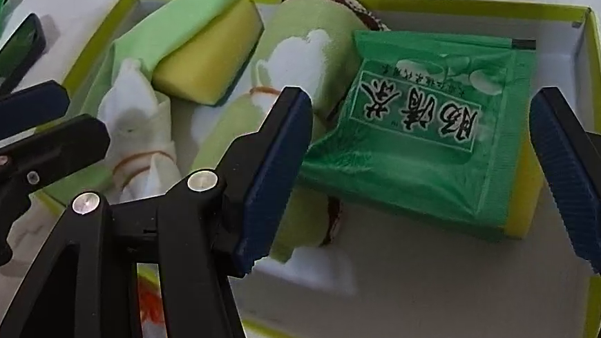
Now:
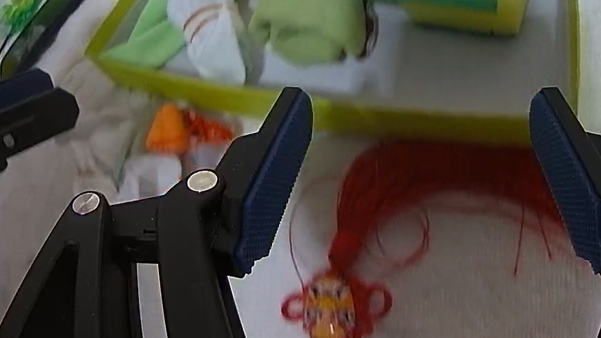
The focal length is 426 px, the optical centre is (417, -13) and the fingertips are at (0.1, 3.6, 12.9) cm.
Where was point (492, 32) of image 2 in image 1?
[491, 227]
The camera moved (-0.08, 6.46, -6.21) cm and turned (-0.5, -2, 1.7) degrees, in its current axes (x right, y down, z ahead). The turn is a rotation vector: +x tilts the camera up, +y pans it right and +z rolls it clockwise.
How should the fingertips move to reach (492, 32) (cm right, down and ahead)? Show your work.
Same point in image 1: (491, 227)
Lens distortion: too large to triangulate
Depth by eye ≈ 19.9 cm
Right of the camera = (x - centre x) * depth / focal length = (492 - 417) * 19.9 / 426 = 3.5 cm
Down from the camera = (y - centre y) * depth / focal length = (32 - (-13)) * 19.9 / 426 = 2.1 cm
From the fingertips = (right, down, depth) - fingertips = (3.5, 2.1, 19.9) - (0.1, 3.6, 12.9) = (3.4, -1.5, 7.0) cm
Between the fingers? no
